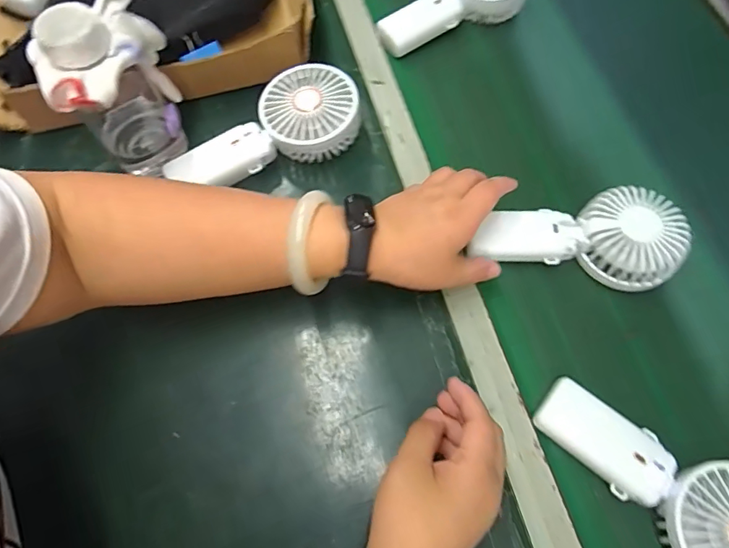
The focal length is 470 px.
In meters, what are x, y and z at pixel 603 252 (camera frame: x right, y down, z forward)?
(0.198, -0.018, 0.382)

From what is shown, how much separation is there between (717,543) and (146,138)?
534 mm

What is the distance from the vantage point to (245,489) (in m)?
0.343

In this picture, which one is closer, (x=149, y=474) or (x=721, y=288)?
(x=149, y=474)

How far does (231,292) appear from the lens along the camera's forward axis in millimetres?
358

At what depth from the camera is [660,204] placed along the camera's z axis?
0.389 metres

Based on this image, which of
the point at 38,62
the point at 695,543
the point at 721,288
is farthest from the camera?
the point at 721,288

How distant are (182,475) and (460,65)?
0.492 meters

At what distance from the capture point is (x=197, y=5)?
46.5 centimetres

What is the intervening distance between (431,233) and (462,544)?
0.643 feet

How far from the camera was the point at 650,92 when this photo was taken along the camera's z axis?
2.075 ft

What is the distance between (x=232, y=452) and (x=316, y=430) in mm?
62

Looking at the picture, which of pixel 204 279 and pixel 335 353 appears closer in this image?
pixel 204 279

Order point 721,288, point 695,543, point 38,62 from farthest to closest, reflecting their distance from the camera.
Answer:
point 721,288 → point 38,62 → point 695,543

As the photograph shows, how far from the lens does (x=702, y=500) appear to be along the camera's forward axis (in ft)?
1.006

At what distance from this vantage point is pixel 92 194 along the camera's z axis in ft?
1.008

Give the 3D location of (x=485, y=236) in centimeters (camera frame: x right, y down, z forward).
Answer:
(10.5, -3.2, 40.3)

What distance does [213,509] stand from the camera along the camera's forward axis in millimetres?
340

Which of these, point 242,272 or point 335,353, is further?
point 335,353

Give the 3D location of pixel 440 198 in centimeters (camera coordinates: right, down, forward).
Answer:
(5.9, -5.8, 35.8)

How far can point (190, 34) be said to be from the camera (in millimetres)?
469

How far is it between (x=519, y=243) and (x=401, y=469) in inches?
8.33

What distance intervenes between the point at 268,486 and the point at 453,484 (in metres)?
0.140
